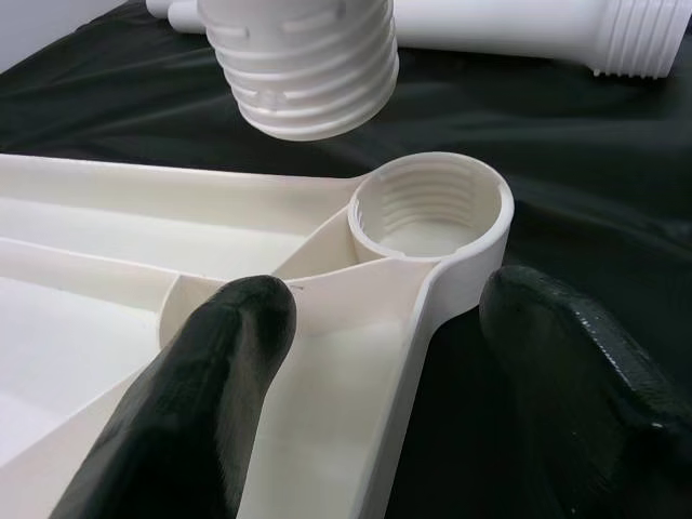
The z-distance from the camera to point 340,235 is 17 centimetres.
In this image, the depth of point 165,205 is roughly 24 centimetres.
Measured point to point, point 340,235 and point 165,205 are 12 centimetres apart.
